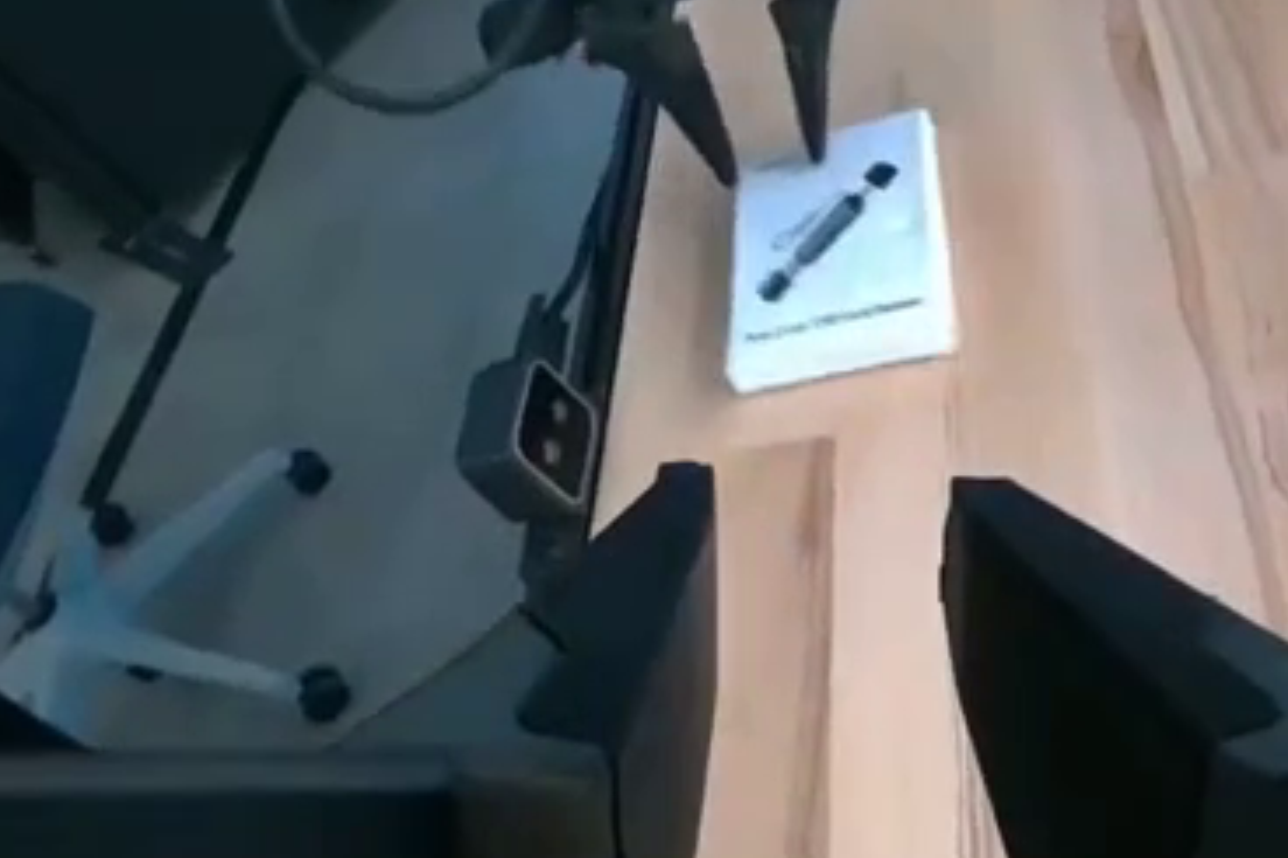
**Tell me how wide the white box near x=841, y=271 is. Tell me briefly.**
Best guess: 8.5cm.

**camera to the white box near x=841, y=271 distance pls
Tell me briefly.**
About 43.0cm from the camera.

